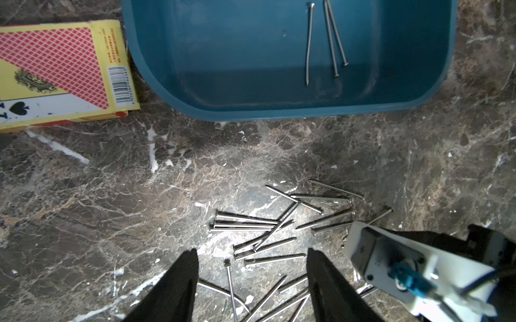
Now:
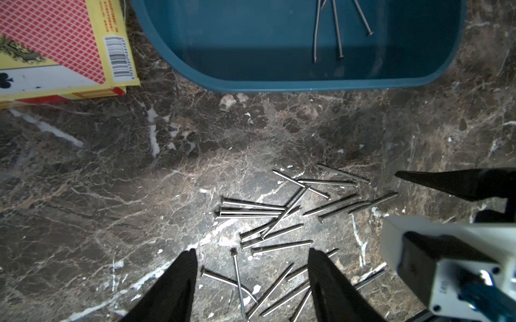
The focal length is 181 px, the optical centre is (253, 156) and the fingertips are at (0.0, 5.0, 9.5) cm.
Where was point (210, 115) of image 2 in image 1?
[205, 134]
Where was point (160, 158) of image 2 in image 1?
[158, 173]
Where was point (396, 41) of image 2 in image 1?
[388, 60]
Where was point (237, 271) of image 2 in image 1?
[230, 281]
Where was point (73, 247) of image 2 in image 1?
[79, 255]
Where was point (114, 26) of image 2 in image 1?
[116, 57]
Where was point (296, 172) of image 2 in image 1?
[289, 188]
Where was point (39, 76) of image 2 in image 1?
[51, 104]
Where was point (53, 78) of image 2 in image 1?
[62, 105]
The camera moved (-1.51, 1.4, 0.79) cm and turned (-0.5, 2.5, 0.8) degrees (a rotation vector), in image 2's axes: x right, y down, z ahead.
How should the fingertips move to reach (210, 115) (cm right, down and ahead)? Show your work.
In image 1: (205, 134)
Lens distortion: small, but non-square pixels can throw off triangulation
Depth ≈ 16.8 cm
Right of the camera ≈ -4.0 cm
Down from the camera ≈ -3.5 cm
Offset = (right, down, depth) - fingertips = (-4.0, -3.5, 16.8) - (0.0, 5.0, 9.5) = (-4.0, -8.5, 7.3) cm
Between the fingers? no
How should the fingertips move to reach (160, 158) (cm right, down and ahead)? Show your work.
In image 1: (158, 173)
Lens distortion: small
Without the rotation = (158, 173) rotated by (0.5, -2.5, -0.8) degrees = (148, 173)
Disparity in y = 173 - 158 = 15 px
Pixels from centre = 173 - 156 = 17 px
Depth = (focal length * move down - pixels from centre * move ahead) / disparity = (181 * 1.4 - 17 * 0.79) / 15 = (253.4 - 13.43) / 15 = 239.97 / 15 = 16.0 cm
Right of the camera = (x - centre x) * depth / focal length = (160 - 253) * 16.0 / 181 = -8.2 cm
Down from the camera = (y - centre y) * depth / focal length = (158 - 156) * 16.0 / 181 = 0.2 cm
Offset = (right, down, depth) - fingertips = (-8.2, 0.2, 16.0) - (0.0, 5.0, 9.5) = (-8.2, -4.8, 6.5) cm
Between the fingers? no
